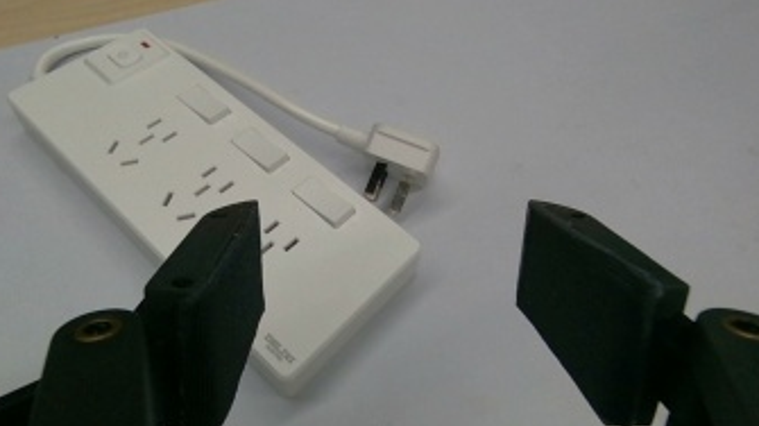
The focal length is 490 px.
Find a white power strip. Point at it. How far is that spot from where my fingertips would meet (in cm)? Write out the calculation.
Where the fingertips would meet: pixel (404, 242), depth ≈ 11.2 cm
White power strip: pixel (164, 146), depth ≈ 24.1 cm
Forward = object depth - fingertip depth = 24.1 - 11.2 = 12.9 cm
Right of the fingertips ≈ -10.6 cm
Down from the fingertips ≈ -4.5 cm
Distance = √(forward² + right² + down²) = √(12.9² + (-10.6)² + (-4.5)²) = 17.3 cm
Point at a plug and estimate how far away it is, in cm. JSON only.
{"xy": [404, 152], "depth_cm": 23.9}
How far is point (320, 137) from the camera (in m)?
0.284
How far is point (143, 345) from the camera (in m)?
0.068
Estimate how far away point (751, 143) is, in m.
0.304
